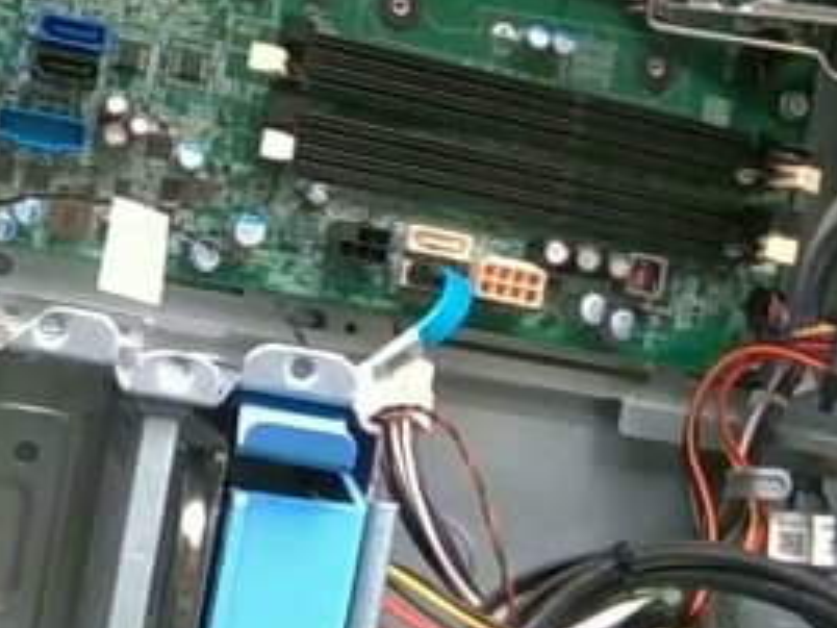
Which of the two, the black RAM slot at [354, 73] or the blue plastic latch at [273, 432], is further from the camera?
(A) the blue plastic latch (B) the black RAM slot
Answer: (B)
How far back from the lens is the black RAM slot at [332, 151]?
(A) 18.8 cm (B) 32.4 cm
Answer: (B)
